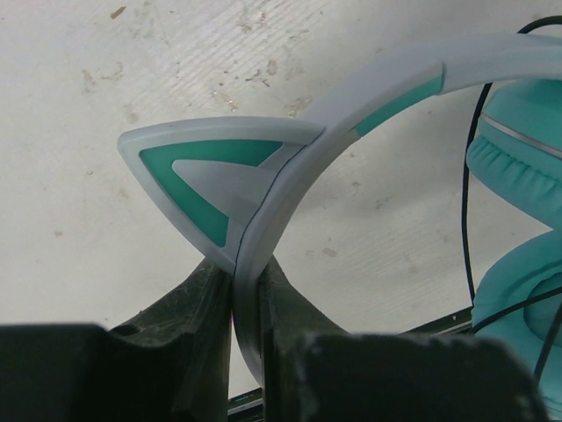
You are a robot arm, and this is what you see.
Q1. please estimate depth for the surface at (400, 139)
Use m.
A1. 0.283

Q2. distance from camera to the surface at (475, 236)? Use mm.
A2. 312

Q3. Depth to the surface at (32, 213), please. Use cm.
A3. 32.1

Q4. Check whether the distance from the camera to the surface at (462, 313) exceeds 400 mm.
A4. No

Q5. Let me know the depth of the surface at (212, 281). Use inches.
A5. 4.2

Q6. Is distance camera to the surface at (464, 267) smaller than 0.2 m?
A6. No

